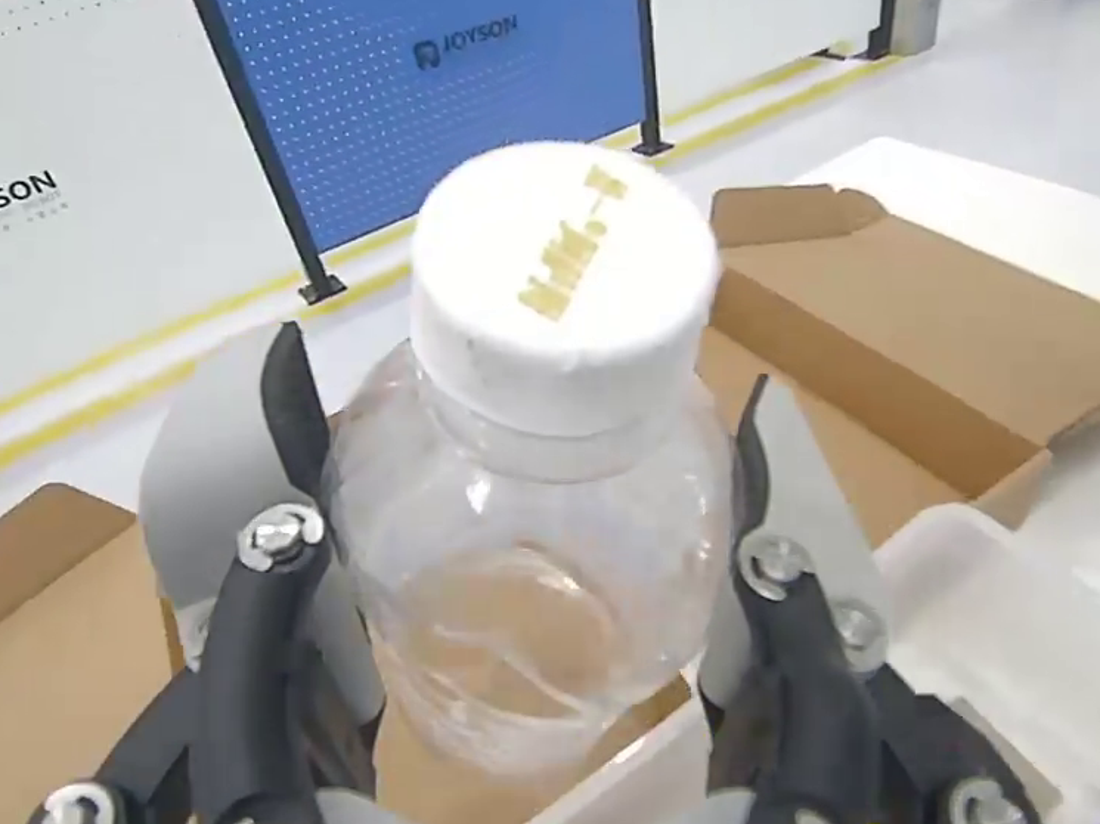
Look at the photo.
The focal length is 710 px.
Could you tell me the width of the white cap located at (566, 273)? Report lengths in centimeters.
Maybe 3.3 centimeters.
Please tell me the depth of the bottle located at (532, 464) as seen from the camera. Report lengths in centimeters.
I'd estimate 8.8 centimeters.
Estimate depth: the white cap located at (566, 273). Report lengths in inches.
3.1 inches from the camera.
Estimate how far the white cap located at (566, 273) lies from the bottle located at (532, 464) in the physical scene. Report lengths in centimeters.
About 2.4 centimeters, straight-line.
